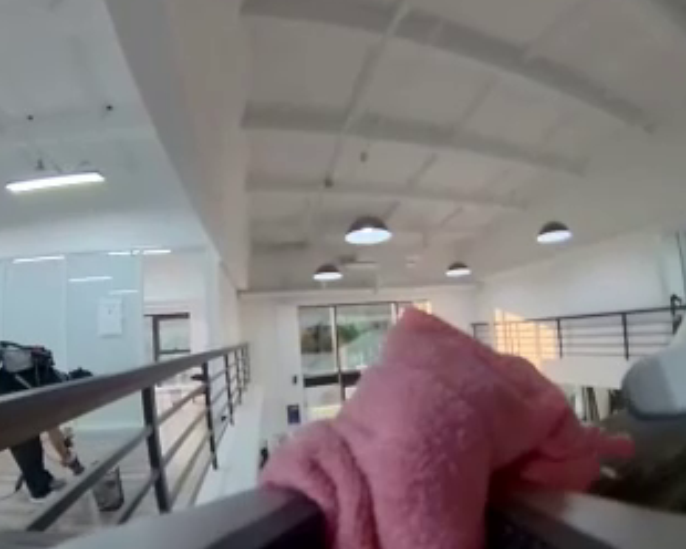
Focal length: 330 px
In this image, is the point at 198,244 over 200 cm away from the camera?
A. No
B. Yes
B. Yes
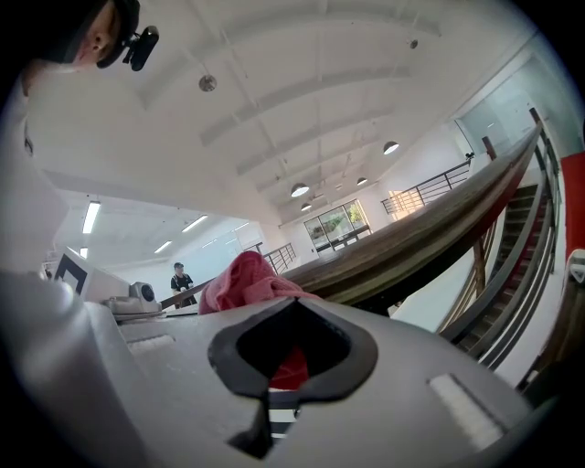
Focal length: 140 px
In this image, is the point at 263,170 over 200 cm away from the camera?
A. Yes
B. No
A. Yes
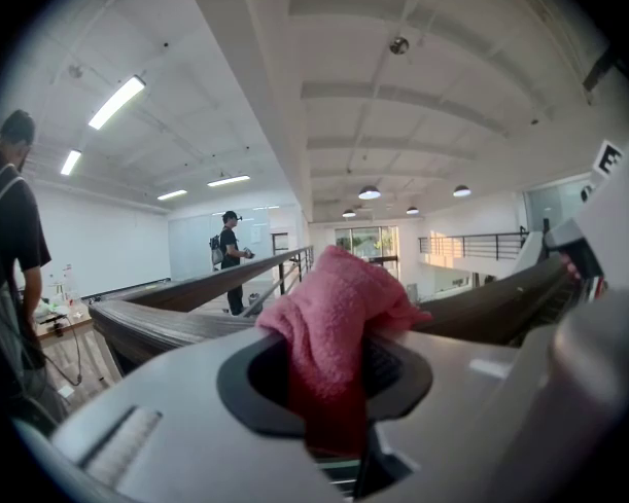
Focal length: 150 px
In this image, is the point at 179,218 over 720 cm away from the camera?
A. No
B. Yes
A. No
